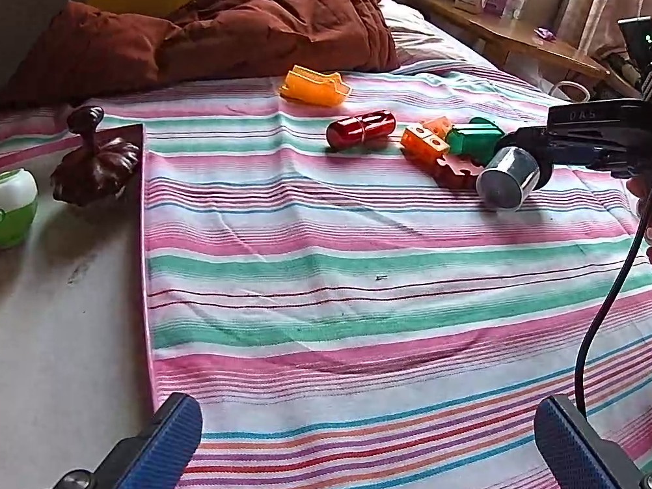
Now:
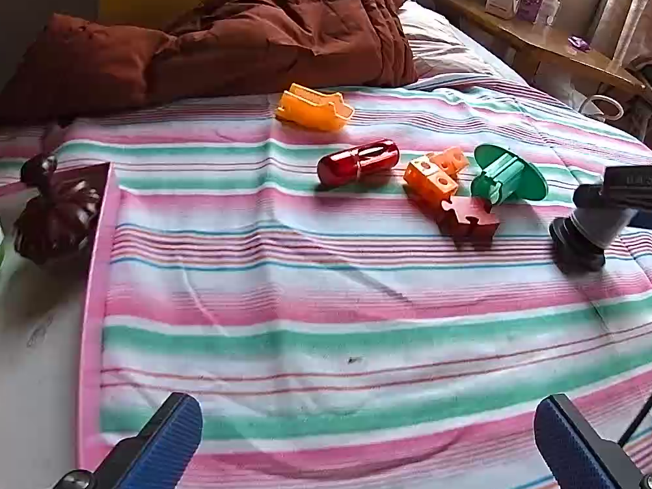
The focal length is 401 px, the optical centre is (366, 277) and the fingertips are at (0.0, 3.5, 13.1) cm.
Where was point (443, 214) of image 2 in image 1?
[439, 170]
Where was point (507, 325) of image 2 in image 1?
[504, 254]
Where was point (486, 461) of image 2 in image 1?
[506, 357]
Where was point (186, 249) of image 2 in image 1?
[217, 197]
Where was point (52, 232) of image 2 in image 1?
[97, 175]
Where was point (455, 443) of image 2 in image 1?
[477, 342]
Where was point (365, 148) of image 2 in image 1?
[367, 116]
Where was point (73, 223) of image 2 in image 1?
[117, 168]
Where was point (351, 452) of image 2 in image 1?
[391, 349]
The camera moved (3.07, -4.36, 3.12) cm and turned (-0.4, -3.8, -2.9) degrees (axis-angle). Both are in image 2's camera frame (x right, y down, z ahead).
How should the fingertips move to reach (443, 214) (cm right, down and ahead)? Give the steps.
In image 1: (439, 170)
Lens distortion: too large to triangulate
Estimated depth ≈ 28.8 cm
Right of the camera ≈ 5.7 cm
Down from the camera ≈ -4.6 cm
Offset = (right, down, depth) - fingertips = (5.7, -4.6, 28.8) - (0.0, 3.5, 13.1) = (5.7, -8.1, 15.7) cm
Between the fingers? no
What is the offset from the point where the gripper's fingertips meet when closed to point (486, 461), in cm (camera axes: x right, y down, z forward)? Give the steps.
In image 1: (506, 357)
Lens distortion: too large to triangulate
Estimated depth ≈ 17.8 cm
Right of the camera ≈ 6.0 cm
Down from the camera ≈ 9.2 cm
Offset = (right, down, depth) - fingertips = (6.0, 9.2, 17.8) - (0.0, 3.5, 13.1) = (6.0, 5.7, 4.7) cm
Between the fingers? no
